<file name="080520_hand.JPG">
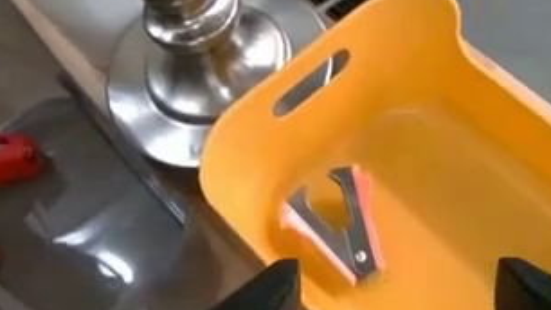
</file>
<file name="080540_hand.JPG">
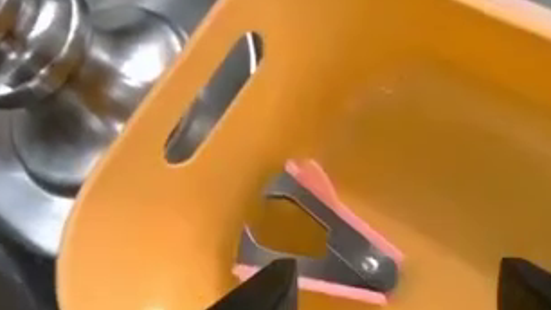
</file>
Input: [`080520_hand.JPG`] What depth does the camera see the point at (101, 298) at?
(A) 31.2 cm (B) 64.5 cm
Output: (A)
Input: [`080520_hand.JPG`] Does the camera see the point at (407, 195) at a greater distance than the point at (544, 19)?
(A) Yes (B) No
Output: (B)
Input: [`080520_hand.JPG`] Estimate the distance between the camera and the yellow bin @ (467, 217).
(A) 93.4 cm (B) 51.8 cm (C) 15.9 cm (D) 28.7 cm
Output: (D)
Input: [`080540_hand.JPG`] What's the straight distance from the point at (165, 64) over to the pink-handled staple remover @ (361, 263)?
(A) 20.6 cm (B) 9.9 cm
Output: (B)
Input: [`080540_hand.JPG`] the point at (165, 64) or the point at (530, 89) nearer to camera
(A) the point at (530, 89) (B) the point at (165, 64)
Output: (A)
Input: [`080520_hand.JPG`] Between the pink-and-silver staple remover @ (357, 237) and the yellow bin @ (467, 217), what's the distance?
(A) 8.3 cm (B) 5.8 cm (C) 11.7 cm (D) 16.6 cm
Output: (B)
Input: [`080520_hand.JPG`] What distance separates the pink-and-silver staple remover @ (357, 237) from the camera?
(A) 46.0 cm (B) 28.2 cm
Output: (B)
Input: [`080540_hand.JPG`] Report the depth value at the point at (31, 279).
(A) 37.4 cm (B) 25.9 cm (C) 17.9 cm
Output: (B)
